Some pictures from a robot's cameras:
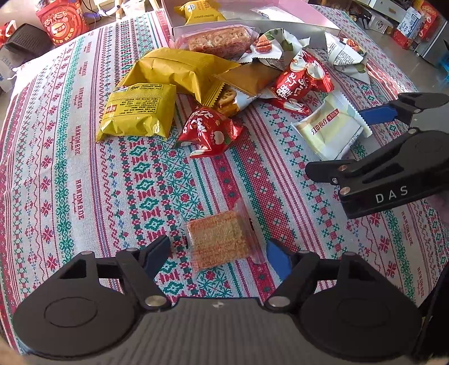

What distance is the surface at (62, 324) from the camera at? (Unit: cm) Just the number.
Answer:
3.8
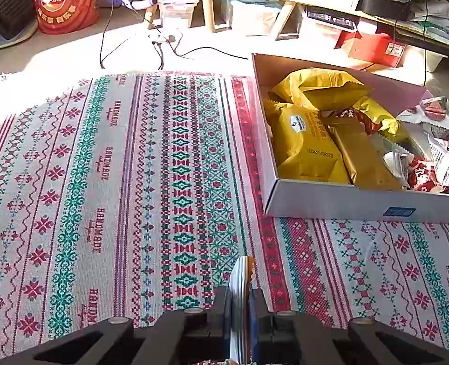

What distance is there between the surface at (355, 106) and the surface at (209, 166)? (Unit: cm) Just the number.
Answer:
17.7
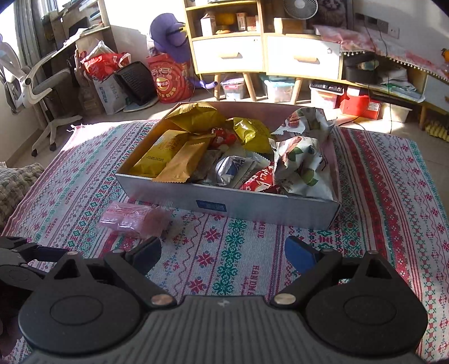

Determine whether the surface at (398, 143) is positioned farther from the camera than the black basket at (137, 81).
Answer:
no
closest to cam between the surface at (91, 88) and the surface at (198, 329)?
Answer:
surface at (198, 329)
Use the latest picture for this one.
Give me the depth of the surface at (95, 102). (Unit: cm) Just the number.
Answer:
132.8
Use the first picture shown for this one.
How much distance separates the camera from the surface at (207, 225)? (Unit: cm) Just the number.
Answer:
14.2
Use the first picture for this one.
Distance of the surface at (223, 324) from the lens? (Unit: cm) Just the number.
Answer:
5.0
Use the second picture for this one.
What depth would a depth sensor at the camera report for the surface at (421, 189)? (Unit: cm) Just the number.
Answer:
29.5
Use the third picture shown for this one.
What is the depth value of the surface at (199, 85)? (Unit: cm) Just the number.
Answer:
115.8
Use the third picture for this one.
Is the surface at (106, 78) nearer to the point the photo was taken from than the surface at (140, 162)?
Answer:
no
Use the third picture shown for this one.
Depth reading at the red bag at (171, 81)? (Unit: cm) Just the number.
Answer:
114.8
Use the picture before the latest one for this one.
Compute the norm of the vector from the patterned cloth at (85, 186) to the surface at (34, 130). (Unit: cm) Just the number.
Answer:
10.4
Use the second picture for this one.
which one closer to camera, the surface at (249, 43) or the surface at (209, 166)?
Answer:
surface at (209, 166)
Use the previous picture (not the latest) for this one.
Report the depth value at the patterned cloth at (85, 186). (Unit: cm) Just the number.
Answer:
28.0
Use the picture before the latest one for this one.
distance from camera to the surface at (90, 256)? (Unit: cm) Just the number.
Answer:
24.2
